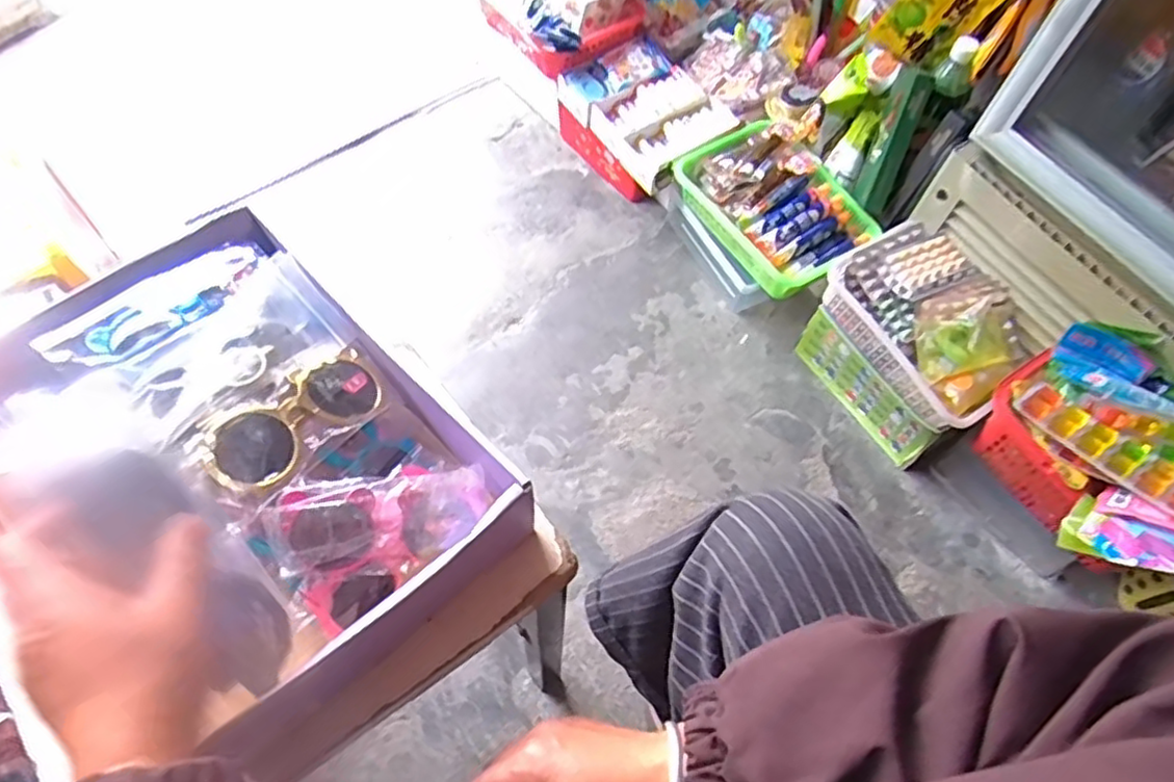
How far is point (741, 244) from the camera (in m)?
1.037
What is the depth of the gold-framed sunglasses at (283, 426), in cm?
46.0
